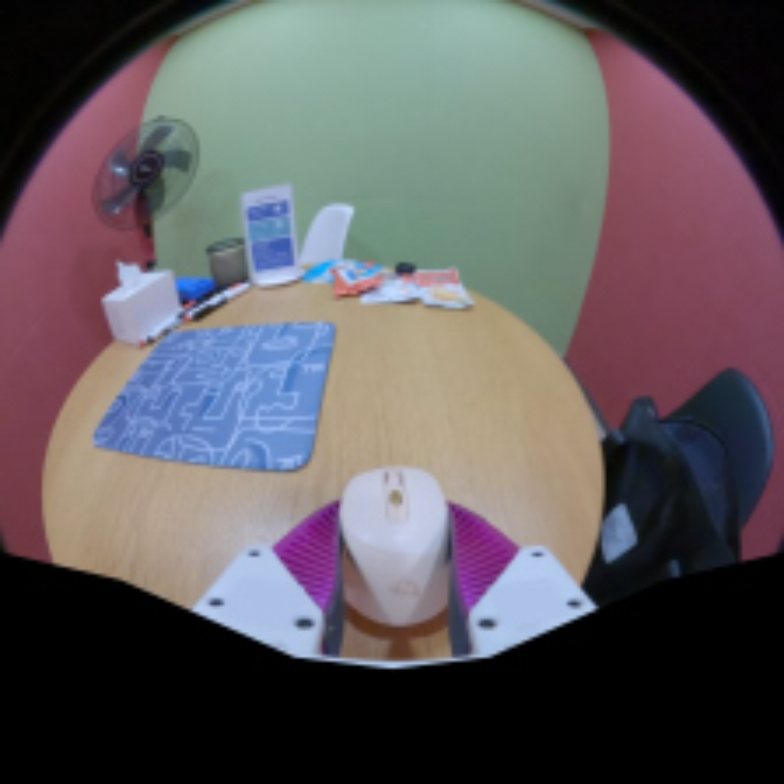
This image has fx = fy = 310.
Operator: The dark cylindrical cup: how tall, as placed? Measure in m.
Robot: 0.092
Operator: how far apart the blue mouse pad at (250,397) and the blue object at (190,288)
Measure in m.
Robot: 0.360
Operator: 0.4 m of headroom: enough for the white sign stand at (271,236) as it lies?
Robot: yes
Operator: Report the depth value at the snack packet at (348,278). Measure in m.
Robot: 0.508
